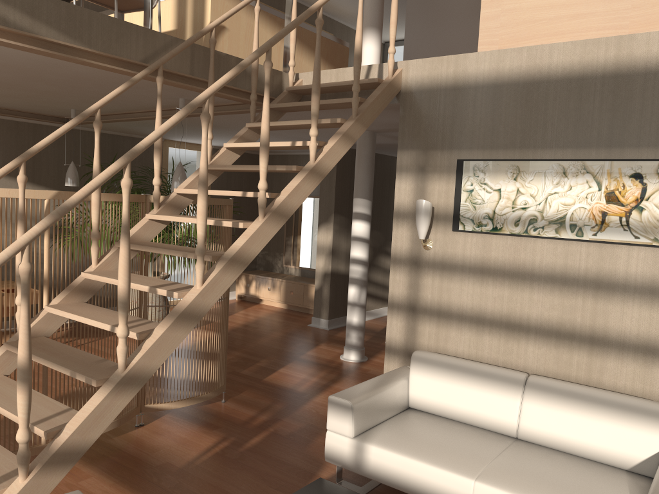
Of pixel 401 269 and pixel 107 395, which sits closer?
pixel 107 395

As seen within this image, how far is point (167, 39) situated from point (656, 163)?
10.1ft

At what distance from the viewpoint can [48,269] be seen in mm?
3282

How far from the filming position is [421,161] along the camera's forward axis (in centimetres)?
405

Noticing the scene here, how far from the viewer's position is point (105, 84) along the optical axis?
445 centimetres

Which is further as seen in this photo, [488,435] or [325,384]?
[325,384]

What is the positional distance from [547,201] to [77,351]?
2818 mm

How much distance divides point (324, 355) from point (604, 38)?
4075 millimetres

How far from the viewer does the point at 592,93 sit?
11.1 feet

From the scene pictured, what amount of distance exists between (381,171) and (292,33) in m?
3.80

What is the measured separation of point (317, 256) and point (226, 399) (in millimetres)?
3114

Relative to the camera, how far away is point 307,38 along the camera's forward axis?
21.1 ft

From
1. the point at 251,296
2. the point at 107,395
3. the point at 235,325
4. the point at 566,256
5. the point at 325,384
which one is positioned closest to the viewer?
the point at 107,395

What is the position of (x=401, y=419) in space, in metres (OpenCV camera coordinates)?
(0.43, 1.03, 3.39)

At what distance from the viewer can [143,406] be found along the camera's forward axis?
4056mm

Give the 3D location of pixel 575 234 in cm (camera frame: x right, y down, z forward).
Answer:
(148, -8, 344)

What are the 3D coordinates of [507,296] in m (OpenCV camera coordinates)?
(1.16, 0.32, 3.71)

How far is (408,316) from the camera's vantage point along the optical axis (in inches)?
163

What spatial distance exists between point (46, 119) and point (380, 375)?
515cm

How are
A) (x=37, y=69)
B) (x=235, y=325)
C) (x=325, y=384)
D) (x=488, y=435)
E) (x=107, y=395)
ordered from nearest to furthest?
(x=107, y=395)
(x=488, y=435)
(x=37, y=69)
(x=325, y=384)
(x=235, y=325)

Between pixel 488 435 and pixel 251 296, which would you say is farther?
pixel 251 296

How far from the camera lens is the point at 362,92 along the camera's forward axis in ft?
14.2

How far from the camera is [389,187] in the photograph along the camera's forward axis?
330 inches
